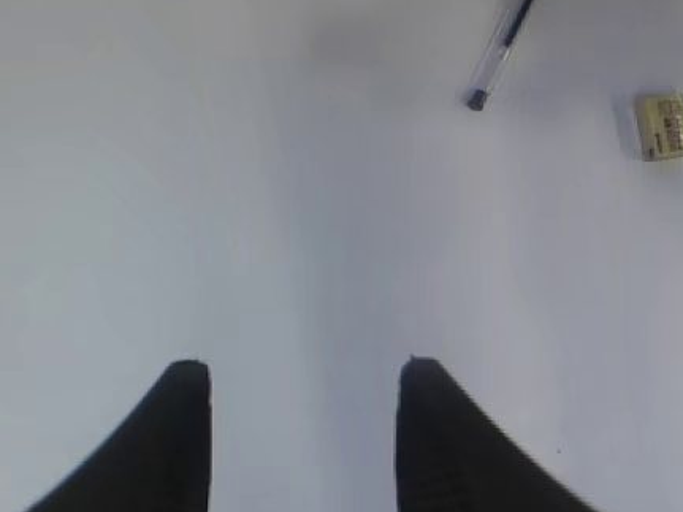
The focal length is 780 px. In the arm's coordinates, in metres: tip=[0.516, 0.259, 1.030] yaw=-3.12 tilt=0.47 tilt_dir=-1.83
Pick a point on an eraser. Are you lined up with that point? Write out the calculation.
Eraser: pixel (666, 124)
Spot straight below the gripper: (222, 320)
Offset right in the image ~ 0.222 m
Offset up in the image ~ 0.100 m
Image right, in the arm's axes = (cos(yaw), sin(yaw)) = (cos(-3.12), sin(-3.12)) = (-1.000, -0.022)
Image up, in the arm's axes = (-sin(yaw), cos(yaw)) = (0.022, -1.000)
Move = offset right * image right + offset up * image up = 0.222 * (-1.000, -0.022) + 0.100 * (0.022, -1.000) = (-0.220, -0.105) m
New position = tip + move = (0.516, 0.259) + (-0.220, -0.105) = (0.296, 0.154) m
Distance to move = sqrt((-0.220)**2 + (-0.105)**2) = 0.244 m
Lined up (within 0.02 m)? 0.244 >= 0.02, so no
